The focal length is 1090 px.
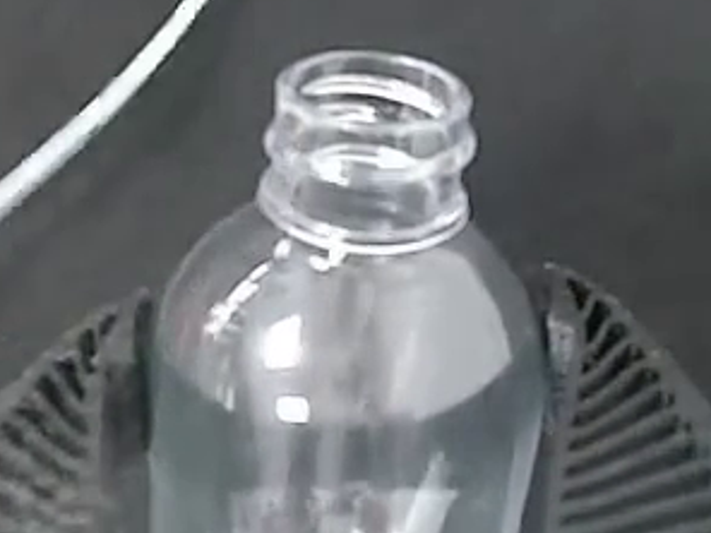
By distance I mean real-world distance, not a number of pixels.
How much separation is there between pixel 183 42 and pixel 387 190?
9.0 cm

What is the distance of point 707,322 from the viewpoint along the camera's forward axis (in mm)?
182

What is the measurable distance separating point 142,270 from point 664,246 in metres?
0.088

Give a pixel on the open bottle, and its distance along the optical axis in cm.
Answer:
[342,454], 11.3 cm

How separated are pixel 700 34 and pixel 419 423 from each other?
110 mm

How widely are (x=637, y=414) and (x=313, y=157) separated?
0.136ft

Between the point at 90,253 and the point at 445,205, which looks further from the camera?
the point at 90,253

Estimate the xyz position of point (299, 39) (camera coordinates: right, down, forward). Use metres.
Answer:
(-0.010, -0.040, 0.191)

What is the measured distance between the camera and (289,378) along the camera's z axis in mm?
113

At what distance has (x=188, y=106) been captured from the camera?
0.622 feet

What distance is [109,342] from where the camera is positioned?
4.76 inches

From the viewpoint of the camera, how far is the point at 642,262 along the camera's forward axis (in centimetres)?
18.4

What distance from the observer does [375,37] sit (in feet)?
0.626

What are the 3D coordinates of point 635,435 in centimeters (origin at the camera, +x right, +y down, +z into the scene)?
(2.6, 1.6, 10.4)

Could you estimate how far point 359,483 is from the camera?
114 millimetres

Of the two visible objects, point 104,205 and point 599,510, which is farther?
point 104,205

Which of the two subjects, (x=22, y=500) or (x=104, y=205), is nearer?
(x=22, y=500)

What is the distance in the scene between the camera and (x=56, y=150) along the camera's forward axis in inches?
7.35
